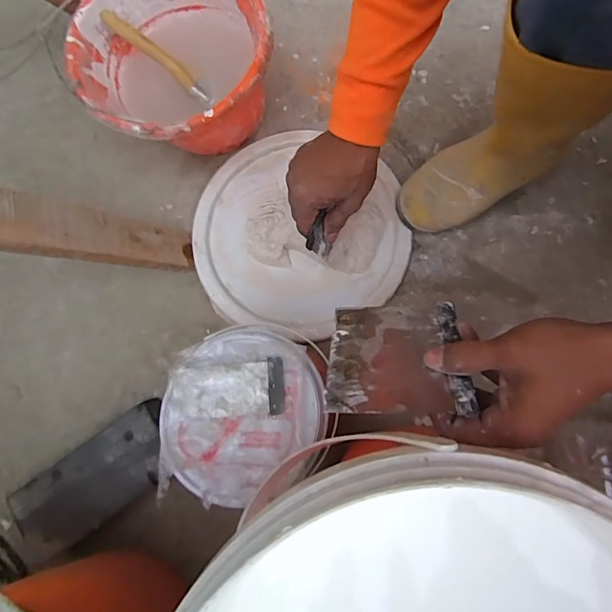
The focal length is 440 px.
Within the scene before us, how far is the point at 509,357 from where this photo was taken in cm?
27.5

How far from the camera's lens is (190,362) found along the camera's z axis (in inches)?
17.66

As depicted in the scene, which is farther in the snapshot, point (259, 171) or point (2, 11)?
point (2, 11)

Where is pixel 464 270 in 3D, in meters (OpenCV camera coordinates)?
(0.221, -0.050, 0.576)

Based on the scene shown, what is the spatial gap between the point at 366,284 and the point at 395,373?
0.902 feet

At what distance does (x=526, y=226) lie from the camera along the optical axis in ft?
1.856

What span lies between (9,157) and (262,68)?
44.7cm

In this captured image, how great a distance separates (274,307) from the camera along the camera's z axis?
601 millimetres

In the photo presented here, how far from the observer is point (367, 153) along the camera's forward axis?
0.409 meters

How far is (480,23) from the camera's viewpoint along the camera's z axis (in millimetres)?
601

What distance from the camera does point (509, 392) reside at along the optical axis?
11.10 inches

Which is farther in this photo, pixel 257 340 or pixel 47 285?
pixel 47 285

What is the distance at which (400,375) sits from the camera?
0.321 metres

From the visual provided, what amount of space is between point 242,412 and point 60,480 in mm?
281

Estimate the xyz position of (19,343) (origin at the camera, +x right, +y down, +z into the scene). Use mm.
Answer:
(-381, 44, 662)

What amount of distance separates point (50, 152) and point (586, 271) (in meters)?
0.792

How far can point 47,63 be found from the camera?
2.325ft

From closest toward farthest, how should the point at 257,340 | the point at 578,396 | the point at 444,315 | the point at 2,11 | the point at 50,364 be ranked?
the point at 578,396 < the point at 444,315 < the point at 257,340 < the point at 50,364 < the point at 2,11

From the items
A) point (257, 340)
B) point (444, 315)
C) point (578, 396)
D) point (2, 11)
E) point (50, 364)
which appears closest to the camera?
point (578, 396)

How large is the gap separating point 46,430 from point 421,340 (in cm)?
53.2

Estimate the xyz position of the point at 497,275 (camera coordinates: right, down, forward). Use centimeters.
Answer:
(26.3, -4.2, 56.7)

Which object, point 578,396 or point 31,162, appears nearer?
point 578,396

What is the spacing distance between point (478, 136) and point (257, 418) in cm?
44.4
